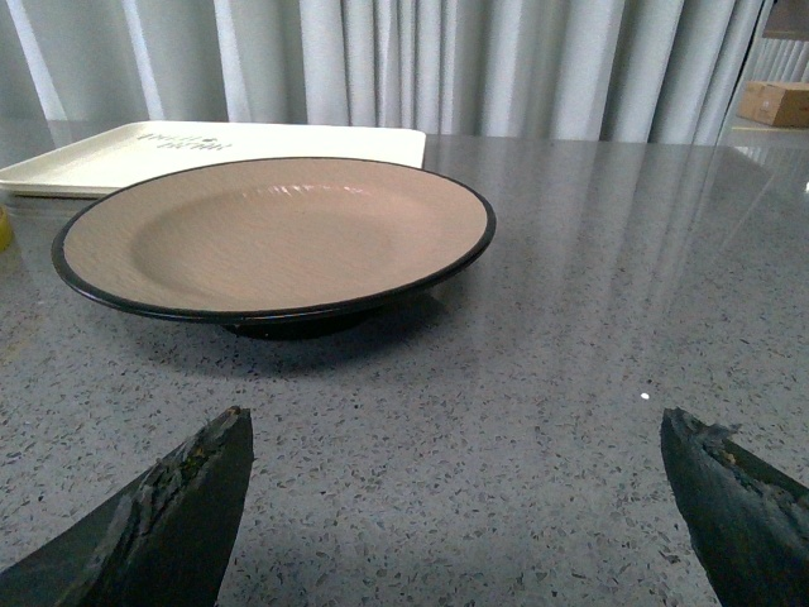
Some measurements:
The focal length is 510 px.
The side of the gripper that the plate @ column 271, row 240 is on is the left.
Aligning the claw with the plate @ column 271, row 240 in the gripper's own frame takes 9.3 centimetres to the left and 5.1 centimetres down.
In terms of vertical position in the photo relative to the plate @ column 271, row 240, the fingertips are further down.
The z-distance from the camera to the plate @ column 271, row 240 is 31.7 centimetres.
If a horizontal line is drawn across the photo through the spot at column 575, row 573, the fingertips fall above it.
